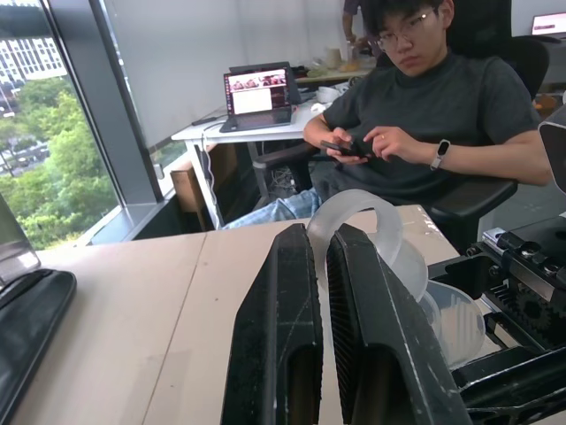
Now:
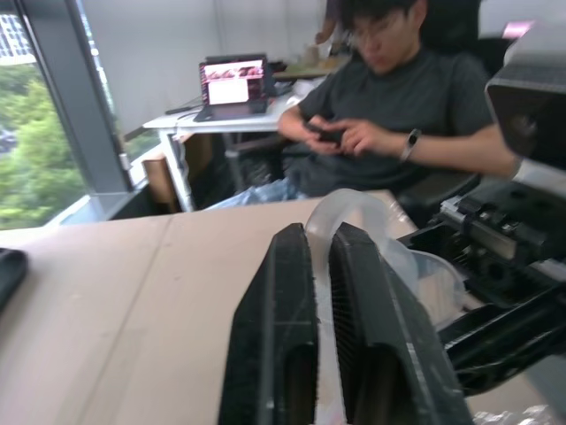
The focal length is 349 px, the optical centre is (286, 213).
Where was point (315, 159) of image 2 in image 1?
[342, 168]
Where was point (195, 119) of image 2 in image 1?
[220, 130]
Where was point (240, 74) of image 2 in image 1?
[264, 84]
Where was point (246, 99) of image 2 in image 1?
[269, 108]
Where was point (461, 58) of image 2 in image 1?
[492, 62]
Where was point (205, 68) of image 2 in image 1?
[229, 79]
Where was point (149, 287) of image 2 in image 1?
[191, 308]
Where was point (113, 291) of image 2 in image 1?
[156, 313]
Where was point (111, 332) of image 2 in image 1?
[158, 356]
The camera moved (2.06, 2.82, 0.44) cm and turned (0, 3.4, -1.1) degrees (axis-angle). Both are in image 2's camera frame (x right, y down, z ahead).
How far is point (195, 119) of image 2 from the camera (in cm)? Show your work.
Match in image 1: (220, 130)
Lens distortion: small
With the camera's turn undone = (220, 130) rotated by (0, -3.4, 1.1) degrees = (200, 127)
Shift in y = 127 - 119 = 8 px, too small to triangulate
Depth by eye ~ 130.4 cm
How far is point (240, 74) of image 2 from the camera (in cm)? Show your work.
Match in image 1: (264, 84)
Lens distortion: small
With the camera's turn undone = (264, 84) rotated by (0, -3.4, 1.1) degrees = (246, 83)
Shift in y = 83 - 74 = 9 px, too small to triangulate
Depth by eye ~ 140.3 cm
